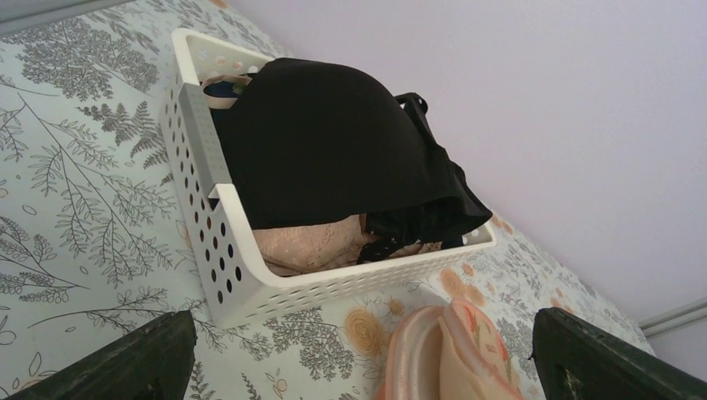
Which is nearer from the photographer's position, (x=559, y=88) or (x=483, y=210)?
(x=483, y=210)

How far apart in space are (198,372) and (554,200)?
65.0 cm

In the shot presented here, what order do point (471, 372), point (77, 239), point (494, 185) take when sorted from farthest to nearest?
point (494, 185)
point (471, 372)
point (77, 239)

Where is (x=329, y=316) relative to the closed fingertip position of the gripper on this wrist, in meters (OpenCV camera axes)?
(-0.022, 0.061, 0.199)

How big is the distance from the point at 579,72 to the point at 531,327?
36.8cm

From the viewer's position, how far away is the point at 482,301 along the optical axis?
0.456 m

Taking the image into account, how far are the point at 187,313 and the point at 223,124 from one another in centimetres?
16.7

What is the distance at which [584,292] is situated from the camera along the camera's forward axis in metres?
0.720

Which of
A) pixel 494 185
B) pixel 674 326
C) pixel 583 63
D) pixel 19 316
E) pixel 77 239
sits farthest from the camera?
pixel 674 326

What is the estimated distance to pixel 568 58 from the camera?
50.4 centimetres

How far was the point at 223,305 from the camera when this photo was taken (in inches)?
8.49

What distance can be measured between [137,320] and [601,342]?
0.735ft

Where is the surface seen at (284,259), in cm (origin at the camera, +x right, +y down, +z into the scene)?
(-4.7, 4.0, 24.1)

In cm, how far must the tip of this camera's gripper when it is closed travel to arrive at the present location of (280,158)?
15.2

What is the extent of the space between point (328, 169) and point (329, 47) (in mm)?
378

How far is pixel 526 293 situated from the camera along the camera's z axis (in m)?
0.551

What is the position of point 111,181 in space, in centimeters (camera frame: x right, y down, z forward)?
(-16.7, -1.2, 24.5)

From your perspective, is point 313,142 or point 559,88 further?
point 559,88

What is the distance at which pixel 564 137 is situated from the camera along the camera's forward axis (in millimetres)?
579

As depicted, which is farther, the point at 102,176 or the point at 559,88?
the point at 559,88

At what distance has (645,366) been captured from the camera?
0.198 feet

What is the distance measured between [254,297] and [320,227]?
0.230ft

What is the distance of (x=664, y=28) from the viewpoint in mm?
464

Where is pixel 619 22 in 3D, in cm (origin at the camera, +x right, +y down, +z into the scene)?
(34.6, -23.2, 46.7)

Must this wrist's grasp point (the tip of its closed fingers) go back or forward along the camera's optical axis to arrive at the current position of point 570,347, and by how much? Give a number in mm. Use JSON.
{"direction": "back", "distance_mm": 18}

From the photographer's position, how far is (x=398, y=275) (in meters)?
0.313

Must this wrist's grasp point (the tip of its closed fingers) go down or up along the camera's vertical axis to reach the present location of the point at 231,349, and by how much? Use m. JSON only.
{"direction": "down", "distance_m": 0.061}
